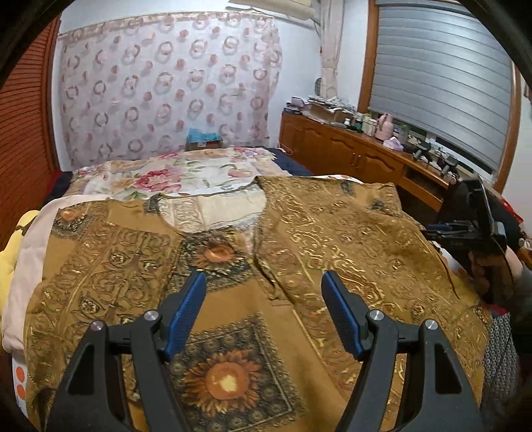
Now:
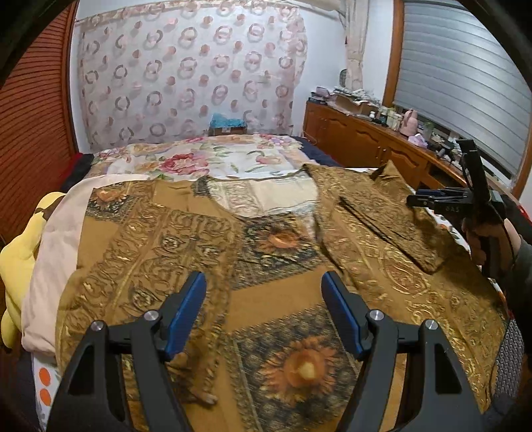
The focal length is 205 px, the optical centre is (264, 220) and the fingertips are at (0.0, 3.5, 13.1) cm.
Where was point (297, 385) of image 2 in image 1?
[218, 397]
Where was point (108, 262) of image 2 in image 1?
[64, 274]
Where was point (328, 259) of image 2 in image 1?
[259, 273]
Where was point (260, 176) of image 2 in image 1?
[210, 191]
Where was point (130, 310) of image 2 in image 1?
[79, 316]
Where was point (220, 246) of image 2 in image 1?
[159, 261]
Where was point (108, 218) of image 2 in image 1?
[68, 236]
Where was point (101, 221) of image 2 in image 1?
[62, 238]
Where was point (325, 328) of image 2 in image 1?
[250, 343]
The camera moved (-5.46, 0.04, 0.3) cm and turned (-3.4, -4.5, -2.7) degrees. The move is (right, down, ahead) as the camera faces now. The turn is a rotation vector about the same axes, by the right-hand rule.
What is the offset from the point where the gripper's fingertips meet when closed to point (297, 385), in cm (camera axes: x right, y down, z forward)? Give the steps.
Same point in image 1: (218, 397)
Lens distortion: too large to triangulate
Depth ≈ 11.1 cm
Right of the camera ≈ 2.4 cm
Down from the camera ≈ 11.9 cm
Offset = (right, down, depth) - fingertips = (2.4, 11.9, 11.1) - (0.0, 3.5, 13.1) = (2.4, 8.4, -2.0) cm
Between the fingers? no
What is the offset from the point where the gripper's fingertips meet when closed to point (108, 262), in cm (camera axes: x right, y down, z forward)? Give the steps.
Same point in image 1: (64, 274)
Lens distortion: too large to triangulate
Depth ≈ 14.4 cm
Right of the camera ≈ -14.2 cm
Down from the camera ≈ 3.8 cm
Offset = (right, down, depth) - fingertips = (-14.2, 3.8, 14.4) - (0.0, 3.5, 13.1) = (-14.2, 0.3, 1.3) cm
Between the fingers? no
